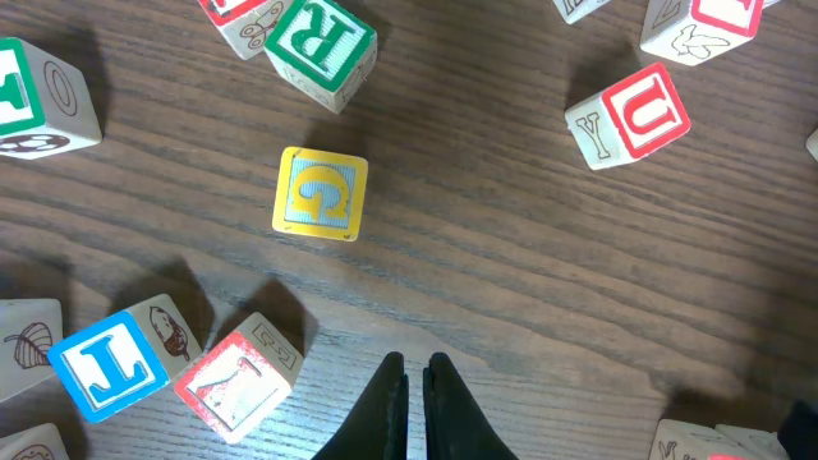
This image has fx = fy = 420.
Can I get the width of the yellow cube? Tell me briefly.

Probably around 3.0 cm.

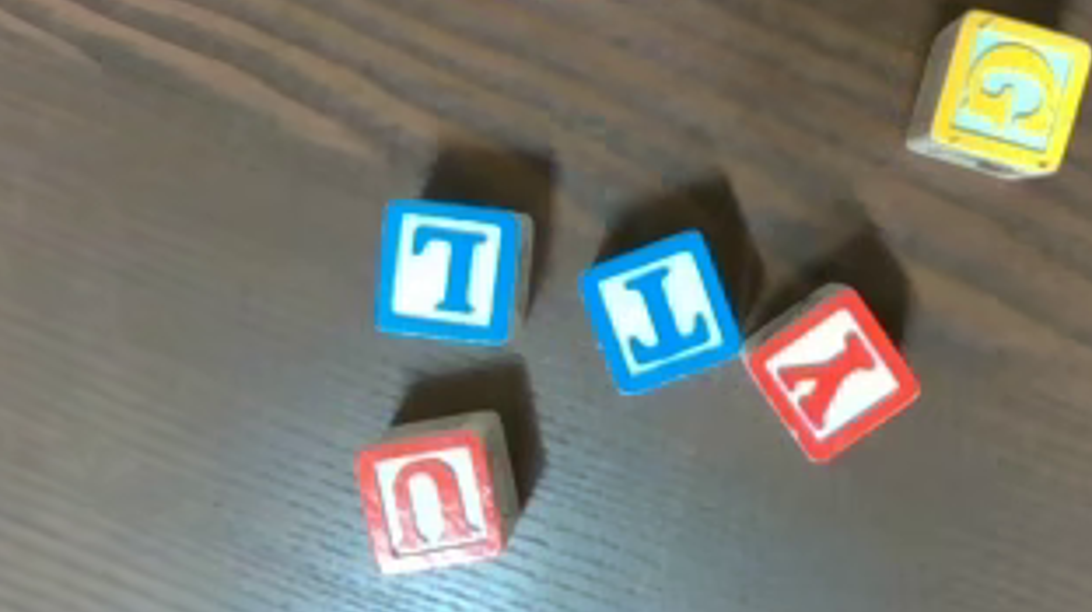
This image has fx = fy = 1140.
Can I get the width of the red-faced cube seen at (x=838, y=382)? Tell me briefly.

Probably around 3.1 cm.

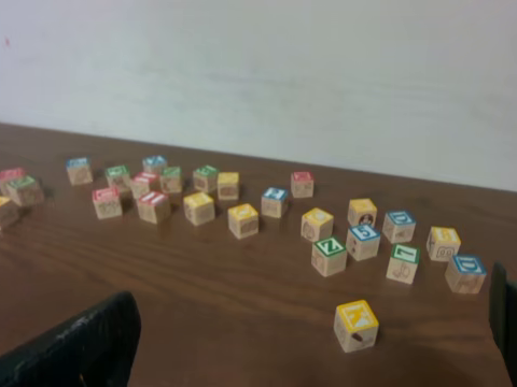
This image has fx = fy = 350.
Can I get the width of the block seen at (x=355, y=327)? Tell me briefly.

Probably around 4.0 cm.

